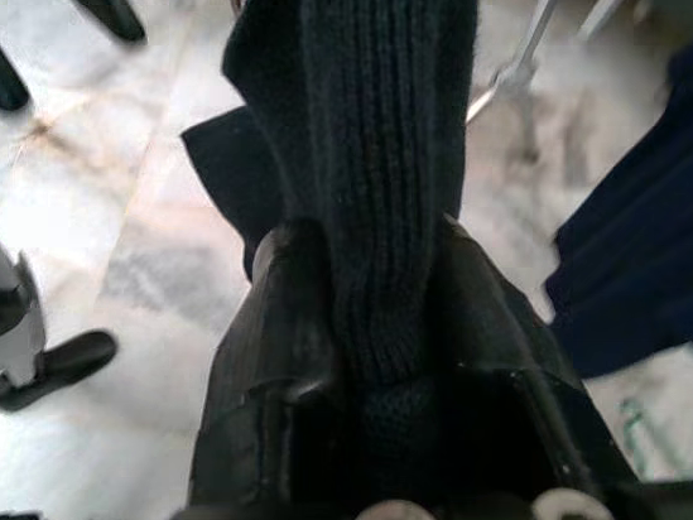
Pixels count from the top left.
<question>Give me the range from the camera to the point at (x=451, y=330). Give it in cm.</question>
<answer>6.3 centimetres from the camera.</answer>
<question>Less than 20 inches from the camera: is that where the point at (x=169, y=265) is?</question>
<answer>no</answer>
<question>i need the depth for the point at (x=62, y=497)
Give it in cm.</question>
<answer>Somewhere near 73.0 centimetres.</answer>
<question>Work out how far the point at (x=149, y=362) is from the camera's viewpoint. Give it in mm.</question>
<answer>Roughly 836 millimetres from the viewpoint.</answer>
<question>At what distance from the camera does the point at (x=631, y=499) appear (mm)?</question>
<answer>I'd estimate 62 millimetres.</answer>
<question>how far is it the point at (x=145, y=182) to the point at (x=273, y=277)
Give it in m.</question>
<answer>The distance is about 1.011 metres.</answer>
